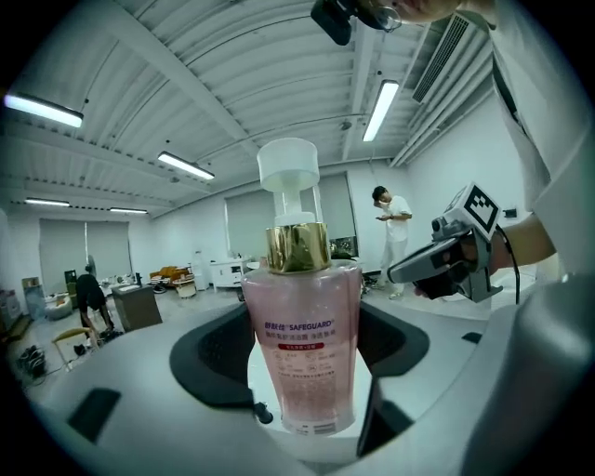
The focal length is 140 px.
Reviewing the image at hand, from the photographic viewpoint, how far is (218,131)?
5.507 feet

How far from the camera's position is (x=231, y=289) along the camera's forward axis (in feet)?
11.06

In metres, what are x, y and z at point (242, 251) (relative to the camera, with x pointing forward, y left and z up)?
(3.656, 1.559, -0.410)

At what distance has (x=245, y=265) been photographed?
126.65 inches

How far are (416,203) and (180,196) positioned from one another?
259.60 inches

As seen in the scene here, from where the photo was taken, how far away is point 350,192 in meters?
3.25

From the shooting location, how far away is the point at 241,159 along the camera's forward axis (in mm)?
2601

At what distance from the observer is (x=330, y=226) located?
11.194ft

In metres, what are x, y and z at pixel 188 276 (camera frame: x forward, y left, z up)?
(3.064, 2.937, -1.064)

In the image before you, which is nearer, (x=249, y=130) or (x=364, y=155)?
(x=249, y=130)

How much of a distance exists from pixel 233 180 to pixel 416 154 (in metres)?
4.45

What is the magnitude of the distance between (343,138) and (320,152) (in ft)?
2.09

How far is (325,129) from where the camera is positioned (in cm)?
207.4

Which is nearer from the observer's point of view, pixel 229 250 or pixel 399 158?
pixel 399 158

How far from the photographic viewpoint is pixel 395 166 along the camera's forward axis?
113.06 inches

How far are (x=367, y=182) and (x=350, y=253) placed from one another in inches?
71.02

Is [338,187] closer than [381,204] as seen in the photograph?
No
